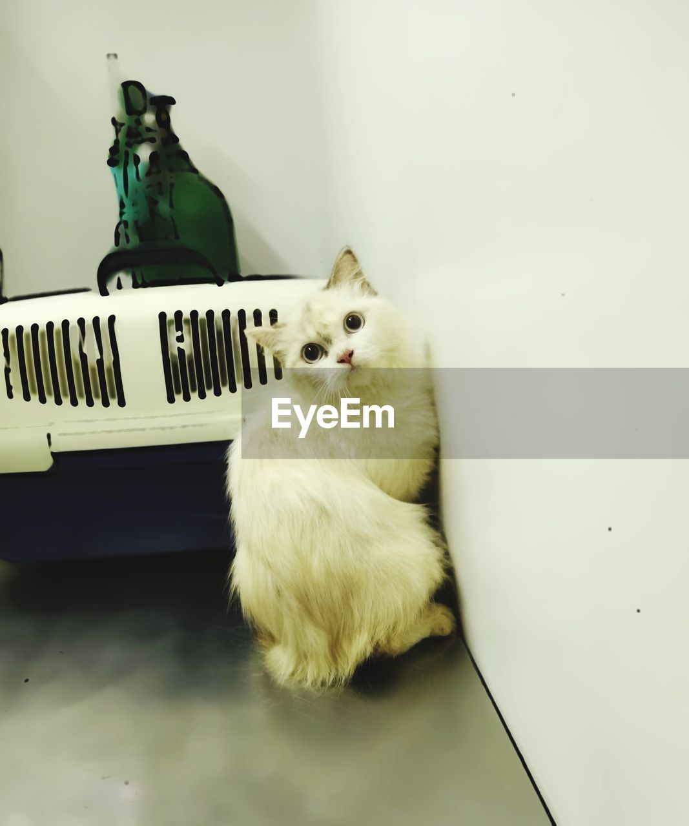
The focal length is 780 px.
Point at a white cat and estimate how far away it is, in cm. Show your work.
Pixel: (334, 506)
Edge pixels: (327, 684), (350, 252)
Apparent size = √((350 − 327)² + (684 − 252)²) = 433 px
Actual size ≈ 34.0 cm
Distance from the camera = focal length × actual size / apparent size = 780 × 34.0 / 433 = 61.2 cm
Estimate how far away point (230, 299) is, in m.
0.725
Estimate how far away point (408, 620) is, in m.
0.607
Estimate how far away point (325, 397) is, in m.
0.621
